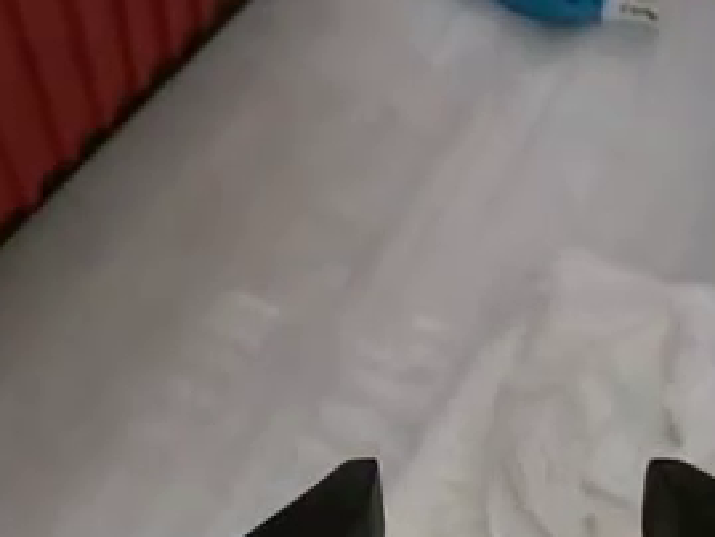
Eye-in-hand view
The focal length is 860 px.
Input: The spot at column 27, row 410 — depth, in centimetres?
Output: 42.2 cm.
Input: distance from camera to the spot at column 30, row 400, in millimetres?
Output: 426 mm.
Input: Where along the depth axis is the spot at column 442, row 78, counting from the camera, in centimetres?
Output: 57.3 cm.
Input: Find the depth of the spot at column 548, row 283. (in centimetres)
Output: 48.5 cm.
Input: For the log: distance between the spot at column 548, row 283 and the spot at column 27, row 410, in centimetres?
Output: 28.0 cm.
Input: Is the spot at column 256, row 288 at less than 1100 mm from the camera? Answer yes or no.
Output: Yes.
